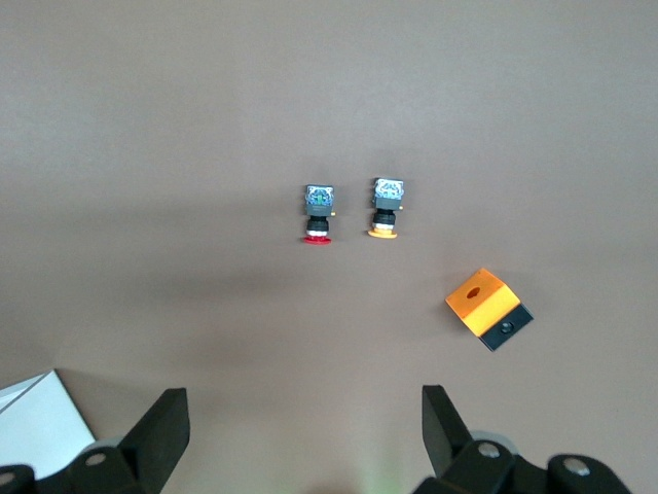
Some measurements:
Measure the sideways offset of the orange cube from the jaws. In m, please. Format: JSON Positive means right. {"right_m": 0.21}
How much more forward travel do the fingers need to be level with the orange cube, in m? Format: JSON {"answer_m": 0.33}
